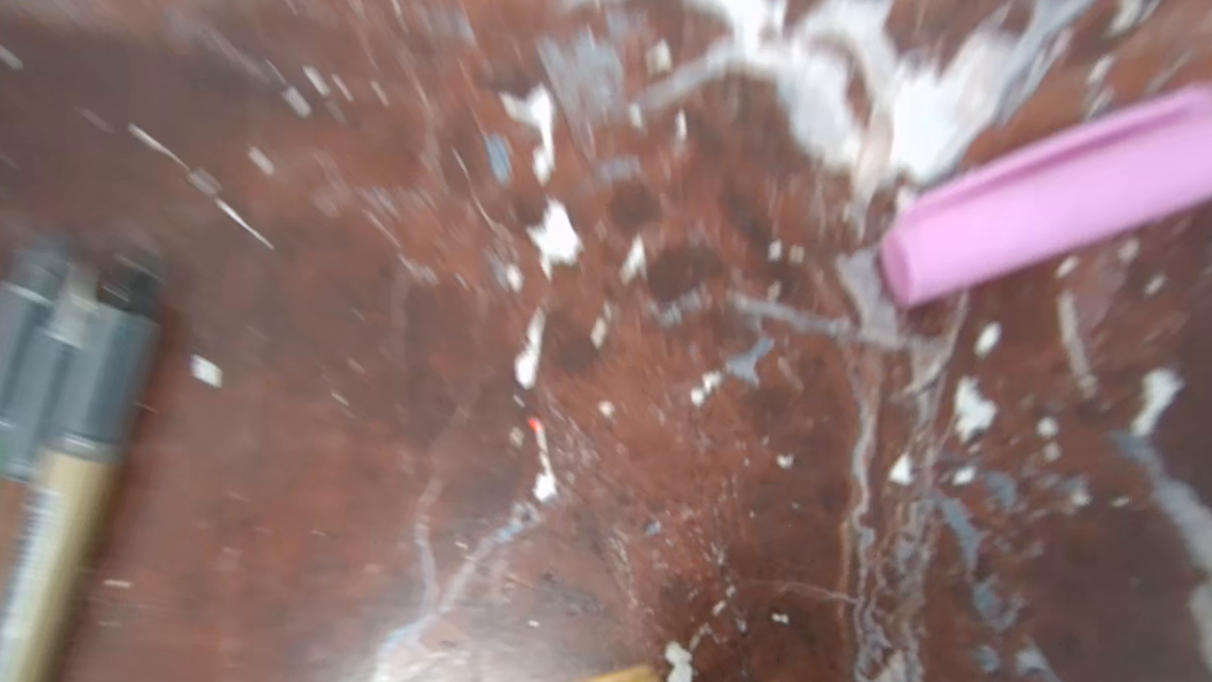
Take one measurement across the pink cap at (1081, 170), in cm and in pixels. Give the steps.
Actual size ~ 2.0 cm
Endpoints: (1066, 129), (1106, 238)
Size in the image = sqrt((1106 - 1066)**2 + (238 - 129)**2) = 116 px
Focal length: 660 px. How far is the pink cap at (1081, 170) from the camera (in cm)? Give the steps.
Distance from the camera = focal length * actual size / size in the image = 660 * 2.0 / 116 = 11.4 cm
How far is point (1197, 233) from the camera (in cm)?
11.1
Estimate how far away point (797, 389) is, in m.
0.122
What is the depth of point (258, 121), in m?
0.148
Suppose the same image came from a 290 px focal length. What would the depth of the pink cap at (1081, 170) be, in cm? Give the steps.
Distance from the camera = focal length * actual size / size in the image = 290 * 2.0 / 116 = 5.0 cm
